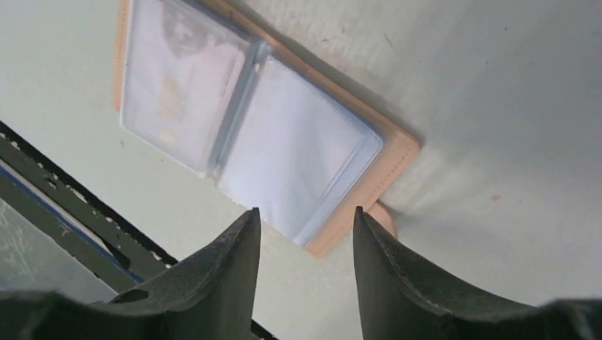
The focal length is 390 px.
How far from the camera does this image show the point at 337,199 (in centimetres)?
19.3

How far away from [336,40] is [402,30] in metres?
0.027

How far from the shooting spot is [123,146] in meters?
0.273

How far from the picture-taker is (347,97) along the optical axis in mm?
167

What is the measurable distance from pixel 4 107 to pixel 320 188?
0.296 metres

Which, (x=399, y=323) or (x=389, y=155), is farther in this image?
(x=389, y=155)

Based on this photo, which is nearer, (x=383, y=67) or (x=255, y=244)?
(x=255, y=244)

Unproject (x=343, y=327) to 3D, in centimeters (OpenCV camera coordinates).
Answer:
(2.9, 10.7, 26.4)

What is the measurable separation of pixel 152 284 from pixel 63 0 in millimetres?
212

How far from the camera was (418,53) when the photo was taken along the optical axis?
14.5cm

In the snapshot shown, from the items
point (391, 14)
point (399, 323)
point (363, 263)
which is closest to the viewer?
point (399, 323)

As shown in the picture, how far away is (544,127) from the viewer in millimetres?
137

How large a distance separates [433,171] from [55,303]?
0.509 ft

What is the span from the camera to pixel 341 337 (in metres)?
0.271

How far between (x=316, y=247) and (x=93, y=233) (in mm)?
260

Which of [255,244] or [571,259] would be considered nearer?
[255,244]

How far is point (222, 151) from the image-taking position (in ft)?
0.693

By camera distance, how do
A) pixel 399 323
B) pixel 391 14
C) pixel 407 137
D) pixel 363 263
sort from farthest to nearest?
pixel 407 137 → pixel 391 14 → pixel 363 263 → pixel 399 323

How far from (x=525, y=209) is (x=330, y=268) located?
0.382 feet

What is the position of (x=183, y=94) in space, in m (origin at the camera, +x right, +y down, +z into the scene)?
(-0.058, -0.038, 0.198)

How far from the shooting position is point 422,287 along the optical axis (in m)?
0.077

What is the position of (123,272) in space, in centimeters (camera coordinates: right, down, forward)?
(-17.1, 9.8, 38.0)

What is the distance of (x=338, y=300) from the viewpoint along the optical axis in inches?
9.81
